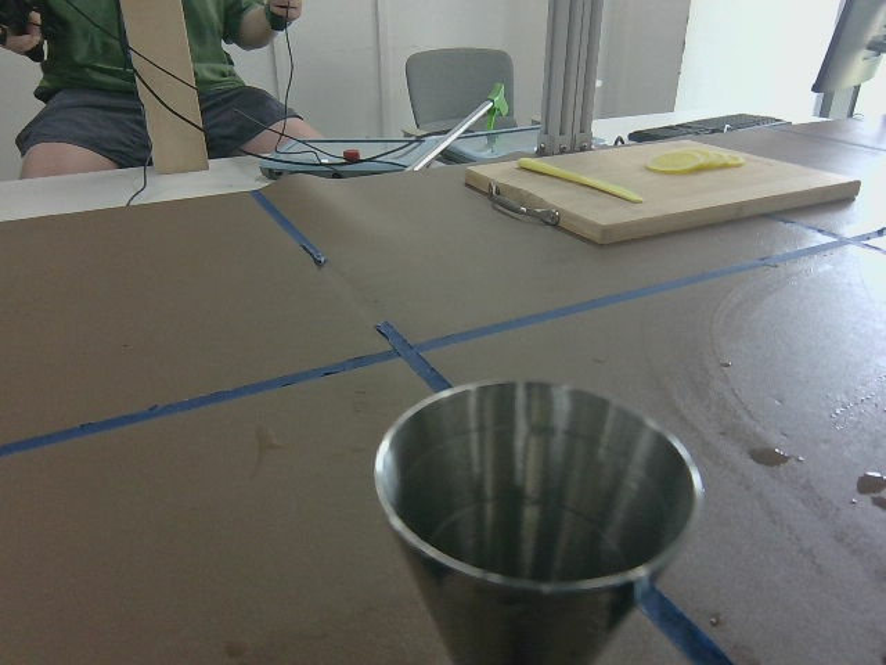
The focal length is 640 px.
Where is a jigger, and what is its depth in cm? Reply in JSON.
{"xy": [536, 499], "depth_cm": 15.2}
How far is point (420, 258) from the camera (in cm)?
49.9
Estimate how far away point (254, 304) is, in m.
0.429
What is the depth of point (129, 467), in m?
0.279
